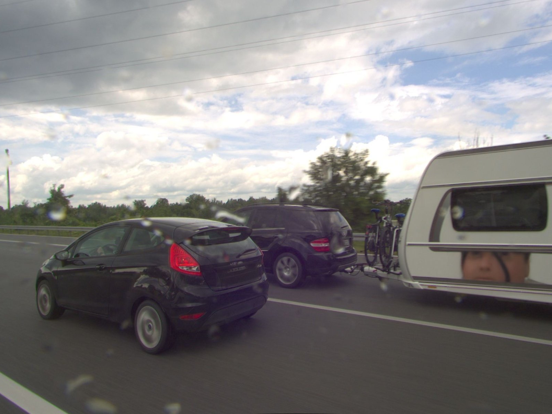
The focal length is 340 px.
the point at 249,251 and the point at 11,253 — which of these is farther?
the point at 11,253

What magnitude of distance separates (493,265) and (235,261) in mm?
3880

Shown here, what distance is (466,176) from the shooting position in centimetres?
504

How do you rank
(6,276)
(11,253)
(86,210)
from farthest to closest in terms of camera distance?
(86,210), (11,253), (6,276)

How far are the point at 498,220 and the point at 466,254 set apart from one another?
0.65m

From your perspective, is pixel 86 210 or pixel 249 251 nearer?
pixel 249 251

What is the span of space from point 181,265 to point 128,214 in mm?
35723

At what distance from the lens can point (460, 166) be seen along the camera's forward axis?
16.2ft

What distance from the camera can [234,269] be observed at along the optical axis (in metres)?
3.15

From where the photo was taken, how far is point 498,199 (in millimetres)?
4756

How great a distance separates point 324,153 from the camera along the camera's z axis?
808 inches

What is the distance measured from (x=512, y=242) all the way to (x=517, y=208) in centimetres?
46

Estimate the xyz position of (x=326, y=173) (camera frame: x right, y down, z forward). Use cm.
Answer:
(293, -184, 1944)

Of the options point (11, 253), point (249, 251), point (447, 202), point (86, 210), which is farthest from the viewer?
point (86, 210)

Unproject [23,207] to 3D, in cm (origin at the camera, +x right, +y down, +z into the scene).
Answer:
(-3454, 7, 4848)

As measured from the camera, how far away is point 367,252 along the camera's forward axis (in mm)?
6374

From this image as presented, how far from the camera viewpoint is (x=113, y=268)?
4100mm

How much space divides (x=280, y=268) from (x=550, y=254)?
388 cm

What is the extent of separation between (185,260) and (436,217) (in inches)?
192

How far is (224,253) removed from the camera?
11.0 feet

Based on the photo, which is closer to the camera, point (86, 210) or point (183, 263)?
point (183, 263)

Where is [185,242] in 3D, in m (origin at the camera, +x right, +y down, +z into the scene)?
(-0.95, 0.35, 3.63)

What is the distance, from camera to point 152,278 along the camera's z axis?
3680mm
